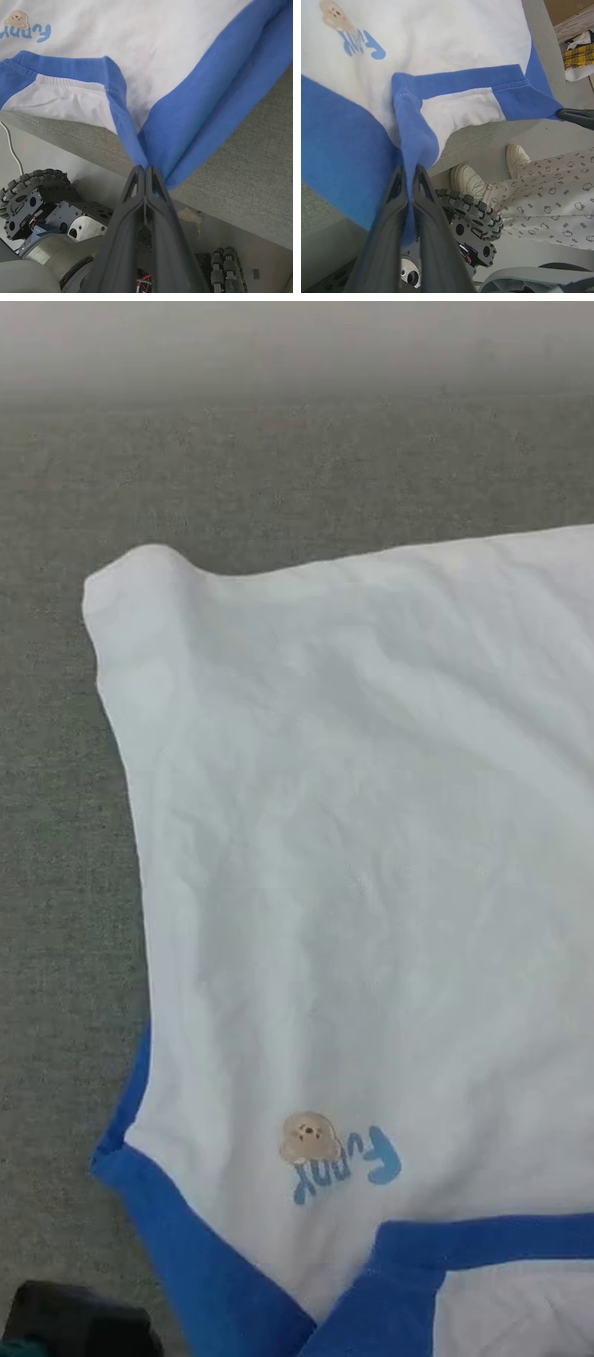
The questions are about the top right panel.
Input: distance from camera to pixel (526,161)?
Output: Depth: 87.2 cm.
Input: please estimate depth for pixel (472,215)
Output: Roughly 50.0 cm.
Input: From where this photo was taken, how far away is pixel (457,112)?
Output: Roughly 20.7 cm.
